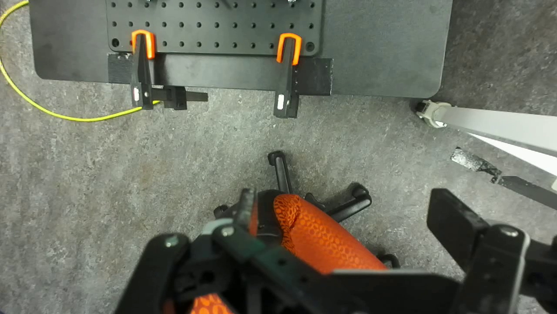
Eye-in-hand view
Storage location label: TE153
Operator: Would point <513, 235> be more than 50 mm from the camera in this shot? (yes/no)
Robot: yes
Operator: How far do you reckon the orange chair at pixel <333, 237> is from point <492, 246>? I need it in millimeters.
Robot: about 637 mm
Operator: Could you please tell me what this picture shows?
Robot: It is a view from above of a dark table with a perforated black board clamped to its edge, and an orange chair on the grey floor beside it.
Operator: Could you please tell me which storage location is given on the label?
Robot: Location TE153
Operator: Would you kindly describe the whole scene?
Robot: The camera looks down past dark gripper parts at a mottled grey floor and a dark table. Two black and orange clamps sit at the table's edge by a board full of holes, and a yellow cable curves across the left side. An orange chair with a black base is near the bottom, and a pale metal leg stands at the right.
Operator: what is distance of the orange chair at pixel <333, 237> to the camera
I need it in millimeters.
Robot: about 717 mm
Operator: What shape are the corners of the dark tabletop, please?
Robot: The corners of the tabletop are rounded.
